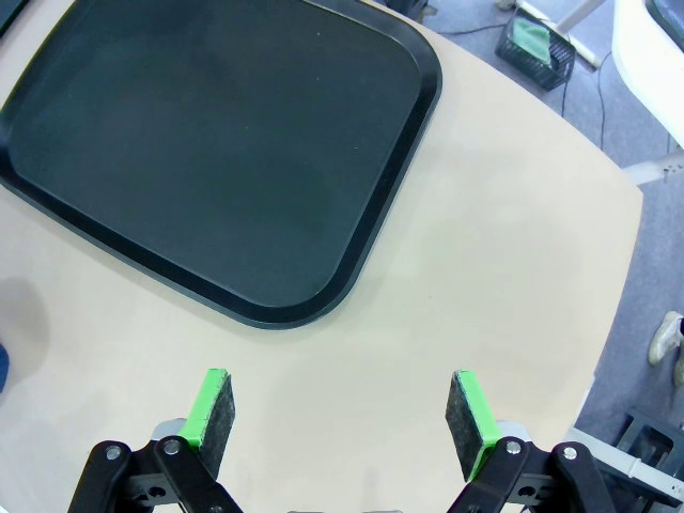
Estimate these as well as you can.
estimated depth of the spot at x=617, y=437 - 48 inches
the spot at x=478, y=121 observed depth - 11 inches
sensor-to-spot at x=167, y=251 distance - 10 inches
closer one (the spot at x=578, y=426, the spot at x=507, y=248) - The spot at x=507, y=248
